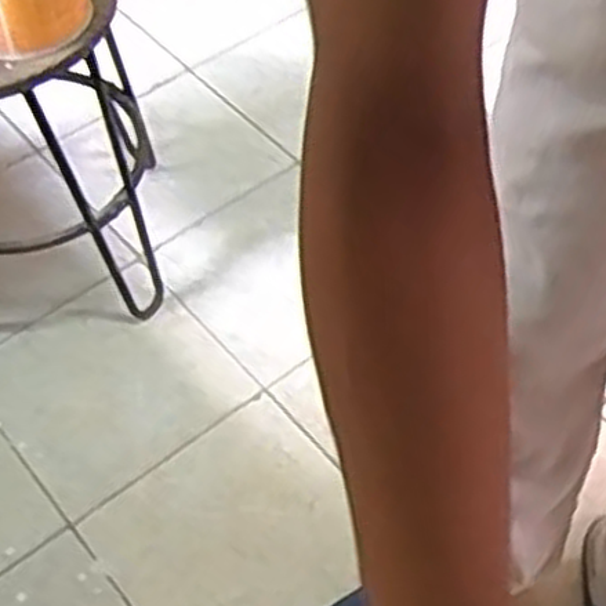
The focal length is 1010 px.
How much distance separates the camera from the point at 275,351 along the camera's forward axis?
55.30 inches

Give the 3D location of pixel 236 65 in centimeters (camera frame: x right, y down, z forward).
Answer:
(-12.0, -42.8, 180.8)

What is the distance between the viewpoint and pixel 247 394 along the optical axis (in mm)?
1358

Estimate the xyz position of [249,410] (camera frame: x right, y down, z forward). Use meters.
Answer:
(-0.072, 0.143, 1.341)

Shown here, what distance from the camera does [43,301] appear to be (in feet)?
4.986

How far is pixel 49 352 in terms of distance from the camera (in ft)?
4.598

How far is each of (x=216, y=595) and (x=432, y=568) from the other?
2.793 ft

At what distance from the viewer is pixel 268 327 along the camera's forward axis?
4.683ft

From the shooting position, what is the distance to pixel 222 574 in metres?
1.186

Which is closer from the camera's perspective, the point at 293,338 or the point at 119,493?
the point at 119,493

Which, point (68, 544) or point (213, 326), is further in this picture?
point (213, 326)

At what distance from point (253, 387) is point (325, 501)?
0.195m

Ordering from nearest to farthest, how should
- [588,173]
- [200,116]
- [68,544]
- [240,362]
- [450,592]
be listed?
[450,592] → [588,173] → [68,544] → [240,362] → [200,116]

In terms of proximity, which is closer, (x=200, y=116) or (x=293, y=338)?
(x=293, y=338)

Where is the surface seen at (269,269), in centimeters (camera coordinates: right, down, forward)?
(-5.0, -5.1, 152.2)

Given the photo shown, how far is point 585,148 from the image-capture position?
61.3 centimetres

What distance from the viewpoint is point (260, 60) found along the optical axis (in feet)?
6.051

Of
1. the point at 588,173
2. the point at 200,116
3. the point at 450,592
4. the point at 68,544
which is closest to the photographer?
the point at 450,592

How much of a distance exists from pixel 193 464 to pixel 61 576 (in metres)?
0.208

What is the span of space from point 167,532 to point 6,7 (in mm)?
631

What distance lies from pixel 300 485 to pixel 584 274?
26.86 inches

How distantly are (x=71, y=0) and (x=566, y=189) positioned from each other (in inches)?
25.96

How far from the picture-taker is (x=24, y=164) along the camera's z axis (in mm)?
1656
